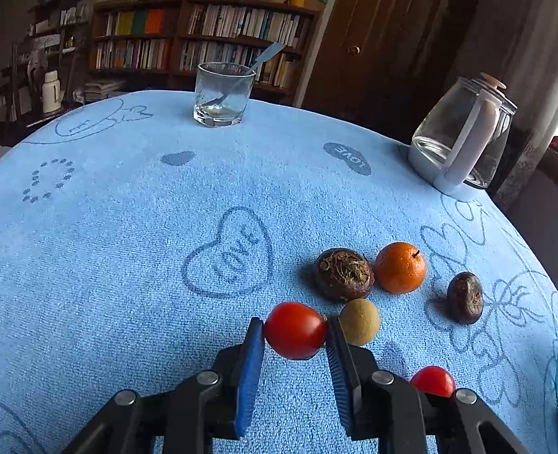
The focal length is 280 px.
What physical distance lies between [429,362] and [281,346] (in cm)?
11.4

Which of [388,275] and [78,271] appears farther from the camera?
[388,275]

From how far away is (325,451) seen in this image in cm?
10.0

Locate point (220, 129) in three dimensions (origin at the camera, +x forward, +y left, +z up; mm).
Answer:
(326, 72, 121)

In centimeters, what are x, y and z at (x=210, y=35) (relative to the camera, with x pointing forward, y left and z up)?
(138.6, 43.5, 119.5)

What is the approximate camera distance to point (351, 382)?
0.073 meters

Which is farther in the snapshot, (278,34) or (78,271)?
(278,34)

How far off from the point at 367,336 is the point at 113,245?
0.553ft

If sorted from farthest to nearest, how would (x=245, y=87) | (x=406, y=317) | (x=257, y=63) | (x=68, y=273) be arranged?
(x=245, y=87)
(x=257, y=63)
(x=406, y=317)
(x=68, y=273)

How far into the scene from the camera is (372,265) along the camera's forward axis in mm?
208

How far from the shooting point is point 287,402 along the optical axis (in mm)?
118

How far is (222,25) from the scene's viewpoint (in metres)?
1.347

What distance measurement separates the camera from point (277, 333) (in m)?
0.112

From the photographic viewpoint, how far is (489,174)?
34.9cm

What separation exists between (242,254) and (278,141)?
0.632ft

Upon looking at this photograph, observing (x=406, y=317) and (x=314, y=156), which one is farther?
(x=314, y=156)

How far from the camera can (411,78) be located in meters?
1.466

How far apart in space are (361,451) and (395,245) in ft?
0.464

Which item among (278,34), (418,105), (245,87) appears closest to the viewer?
(245,87)

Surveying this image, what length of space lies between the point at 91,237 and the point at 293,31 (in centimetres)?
164.7

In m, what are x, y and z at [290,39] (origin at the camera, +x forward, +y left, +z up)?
(1.355, -0.050, 1.098)

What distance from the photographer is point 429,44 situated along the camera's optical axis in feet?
4.231

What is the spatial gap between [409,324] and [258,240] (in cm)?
12.5
